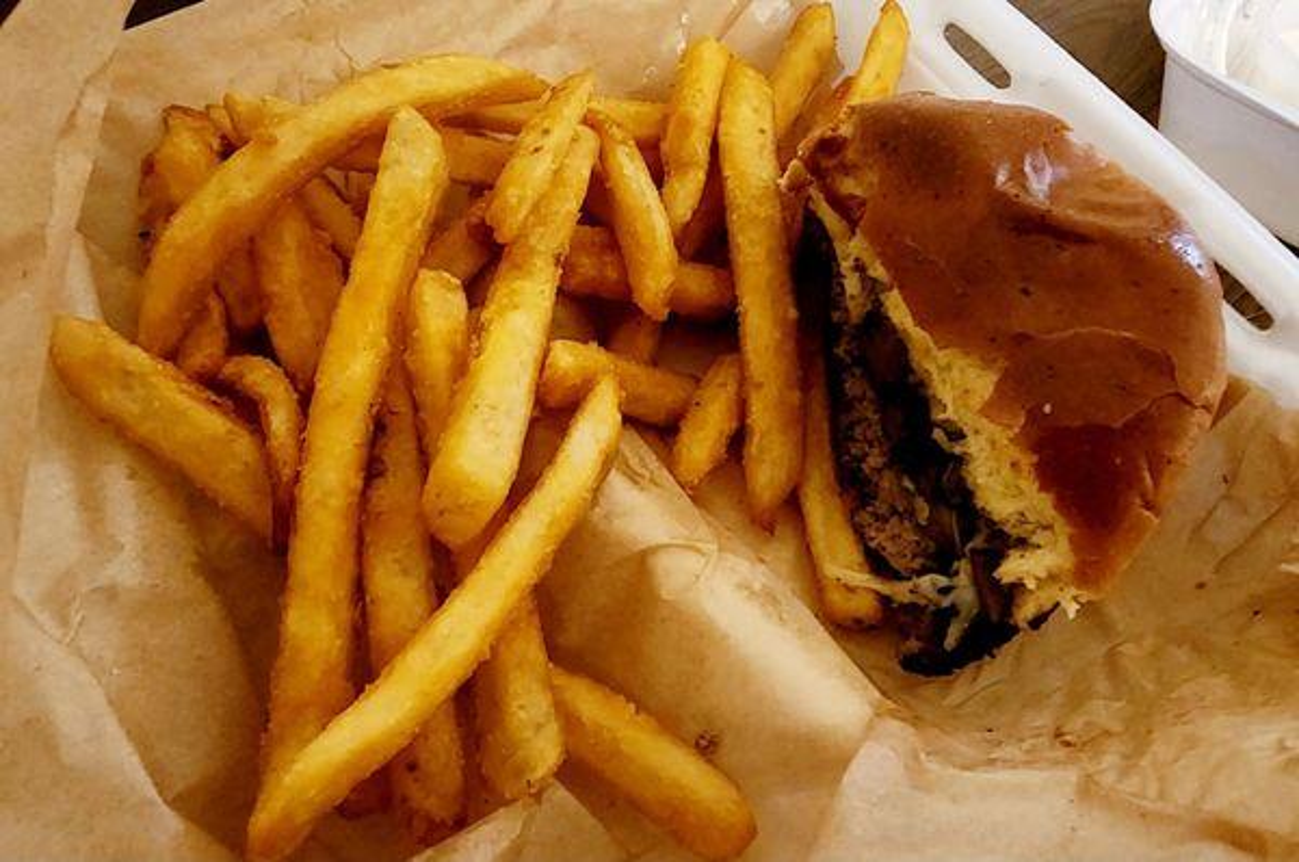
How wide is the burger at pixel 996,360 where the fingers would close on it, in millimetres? Around 98 millimetres, I'd say.
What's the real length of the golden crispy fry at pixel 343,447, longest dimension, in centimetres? That's around 11 centimetres.
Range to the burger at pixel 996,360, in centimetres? I'd say 37 centimetres.
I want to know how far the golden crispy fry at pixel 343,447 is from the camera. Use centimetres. 34 centimetres or so.
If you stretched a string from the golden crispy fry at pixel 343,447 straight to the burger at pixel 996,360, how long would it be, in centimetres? approx 12 centimetres
